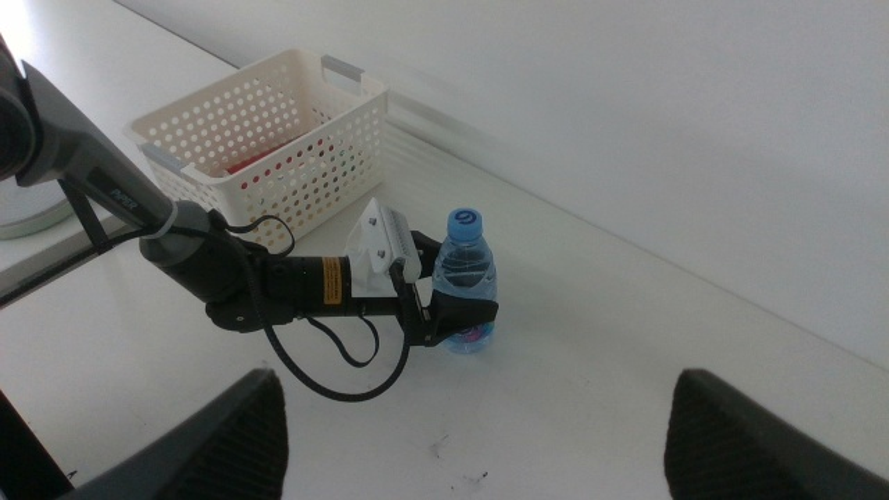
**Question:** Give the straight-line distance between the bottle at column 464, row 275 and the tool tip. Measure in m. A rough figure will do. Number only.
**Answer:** 0.44

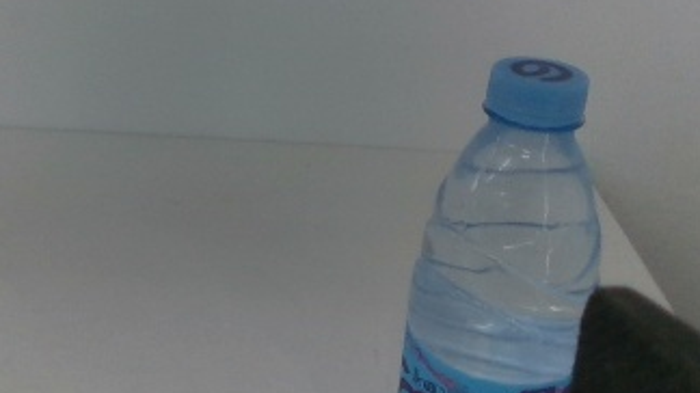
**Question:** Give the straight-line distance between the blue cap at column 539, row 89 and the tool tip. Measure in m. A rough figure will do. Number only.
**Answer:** 0.22

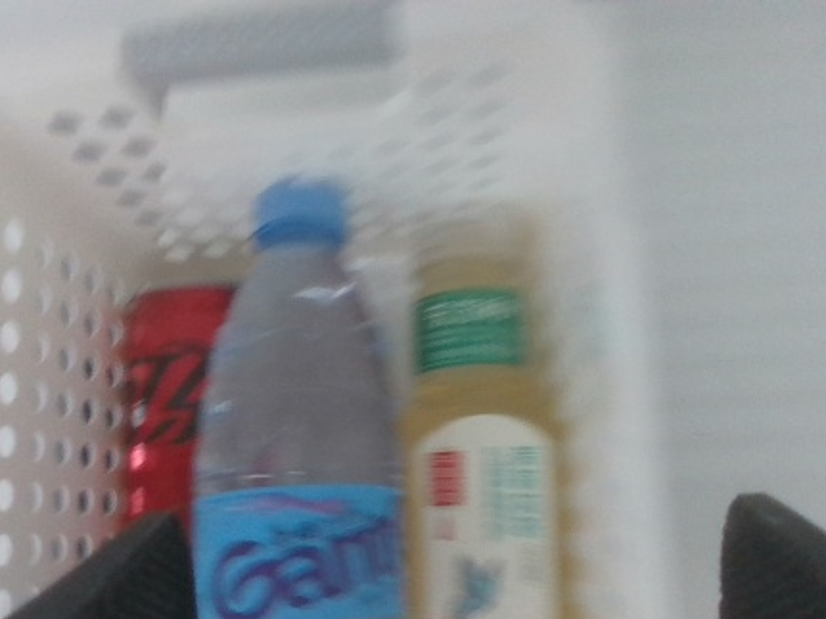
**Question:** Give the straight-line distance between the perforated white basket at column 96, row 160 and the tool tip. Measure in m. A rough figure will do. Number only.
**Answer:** 0.20

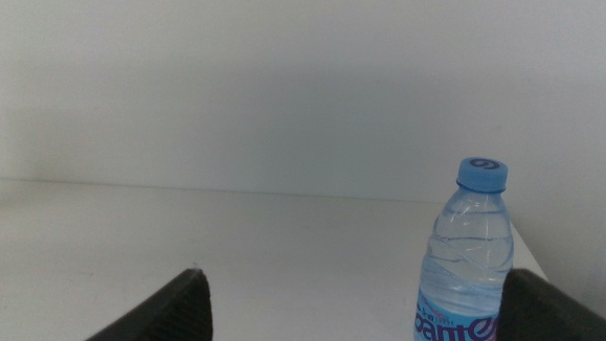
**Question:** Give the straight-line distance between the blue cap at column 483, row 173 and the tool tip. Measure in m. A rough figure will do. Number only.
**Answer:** 0.22

